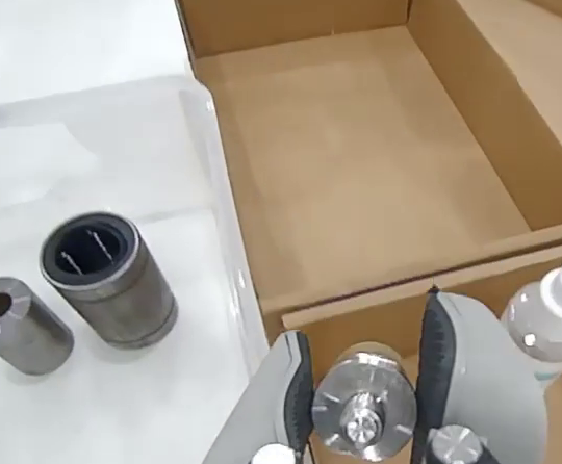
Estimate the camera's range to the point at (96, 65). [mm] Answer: Maybe 516 millimeters.
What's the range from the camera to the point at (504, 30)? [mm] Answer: That's 412 millimeters.
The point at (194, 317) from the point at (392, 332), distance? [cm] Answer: Looks like 13.5 centimeters.
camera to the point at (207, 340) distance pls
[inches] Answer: Its depth is about 12.8 inches.
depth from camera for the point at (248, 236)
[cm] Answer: The camera is 37.2 centimeters from the point at (248, 236).
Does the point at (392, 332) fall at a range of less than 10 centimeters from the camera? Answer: nope
